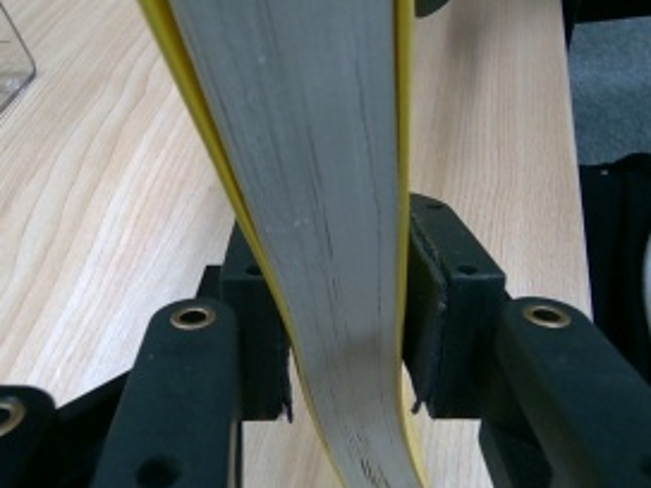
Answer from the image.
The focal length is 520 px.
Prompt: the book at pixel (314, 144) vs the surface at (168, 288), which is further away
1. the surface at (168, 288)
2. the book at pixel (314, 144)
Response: 1

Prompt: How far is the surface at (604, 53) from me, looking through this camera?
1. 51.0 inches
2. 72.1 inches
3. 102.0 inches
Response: 1

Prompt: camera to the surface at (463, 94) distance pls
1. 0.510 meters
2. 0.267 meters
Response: 2

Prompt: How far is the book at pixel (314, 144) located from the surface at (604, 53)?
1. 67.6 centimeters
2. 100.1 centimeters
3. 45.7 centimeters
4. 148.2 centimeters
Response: 4

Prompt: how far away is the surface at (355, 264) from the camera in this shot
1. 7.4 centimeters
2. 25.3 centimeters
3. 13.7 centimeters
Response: 1

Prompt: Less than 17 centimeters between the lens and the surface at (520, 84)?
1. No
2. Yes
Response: 1

